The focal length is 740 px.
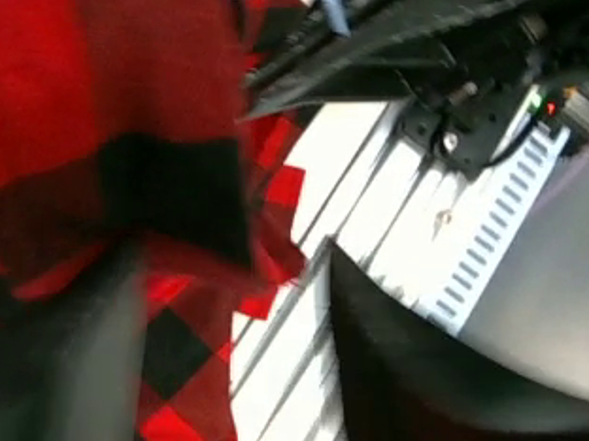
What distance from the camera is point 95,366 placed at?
93 mm

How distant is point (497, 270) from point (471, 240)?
0.096ft

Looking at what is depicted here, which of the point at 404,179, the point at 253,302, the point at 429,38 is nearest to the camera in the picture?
the point at 429,38

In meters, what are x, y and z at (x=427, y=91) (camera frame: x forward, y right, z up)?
(0.268, 0.047, 0.047)

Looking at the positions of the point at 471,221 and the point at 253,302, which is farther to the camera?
the point at 471,221

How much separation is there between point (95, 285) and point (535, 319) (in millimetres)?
486

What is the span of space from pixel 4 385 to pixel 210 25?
0.183ft

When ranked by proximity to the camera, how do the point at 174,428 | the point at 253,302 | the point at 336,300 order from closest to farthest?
the point at 336,300 → the point at 174,428 → the point at 253,302

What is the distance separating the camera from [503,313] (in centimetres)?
54.4

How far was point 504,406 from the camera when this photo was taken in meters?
0.07

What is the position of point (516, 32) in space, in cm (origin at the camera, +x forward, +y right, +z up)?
(24.0, 7.1, 6.0)

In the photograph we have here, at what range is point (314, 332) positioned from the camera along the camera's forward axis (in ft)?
1.64

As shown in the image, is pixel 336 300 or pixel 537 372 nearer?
pixel 336 300

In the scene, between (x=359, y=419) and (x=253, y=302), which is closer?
(x=359, y=419)

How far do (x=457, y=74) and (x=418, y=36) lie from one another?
0.093ft

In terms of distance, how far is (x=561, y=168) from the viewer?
56.4 centimetres

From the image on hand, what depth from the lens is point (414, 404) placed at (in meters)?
0.07

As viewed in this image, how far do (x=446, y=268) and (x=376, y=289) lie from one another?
1.392 feet

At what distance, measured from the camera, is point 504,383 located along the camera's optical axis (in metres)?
0.08

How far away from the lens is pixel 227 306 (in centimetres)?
42.1

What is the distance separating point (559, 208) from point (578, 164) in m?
0.04

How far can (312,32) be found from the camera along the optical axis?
22.1 cm

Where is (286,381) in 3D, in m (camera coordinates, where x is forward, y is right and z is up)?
(0.491, -0.007, -0.104)
